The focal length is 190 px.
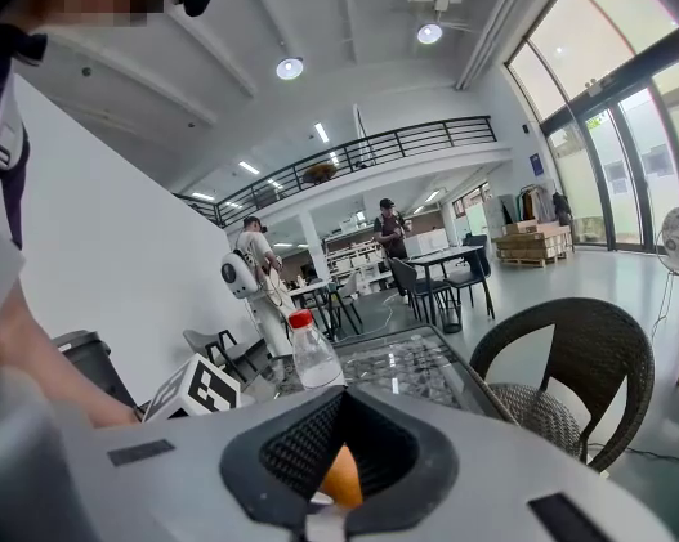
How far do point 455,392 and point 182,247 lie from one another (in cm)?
263.9

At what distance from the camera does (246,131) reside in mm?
4366

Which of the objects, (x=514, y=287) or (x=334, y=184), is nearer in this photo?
(x=514, y=287)

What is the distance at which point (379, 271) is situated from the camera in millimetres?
4369

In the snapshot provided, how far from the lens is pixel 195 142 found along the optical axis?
432.1cm

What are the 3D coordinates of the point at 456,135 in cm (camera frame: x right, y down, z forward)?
(268.8, -324.5, 368.8)

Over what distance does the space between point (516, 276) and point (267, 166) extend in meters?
7.612

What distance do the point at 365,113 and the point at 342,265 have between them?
12.913 ft

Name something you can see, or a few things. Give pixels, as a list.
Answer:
- railed mezzanine [360, 151]

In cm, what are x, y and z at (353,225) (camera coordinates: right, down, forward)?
(31.5, -102.3, 435.9)

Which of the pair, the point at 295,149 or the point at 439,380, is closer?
the point at 439,380

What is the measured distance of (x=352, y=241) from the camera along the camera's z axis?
4538 mm

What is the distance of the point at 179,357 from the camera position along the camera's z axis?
4.621 feet

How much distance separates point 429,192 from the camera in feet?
18.055

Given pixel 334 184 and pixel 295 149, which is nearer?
pixel 334 184

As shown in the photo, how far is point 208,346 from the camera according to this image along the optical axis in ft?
4.618

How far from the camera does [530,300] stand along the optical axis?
1.517 metres

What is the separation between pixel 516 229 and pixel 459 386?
3915 millimetres
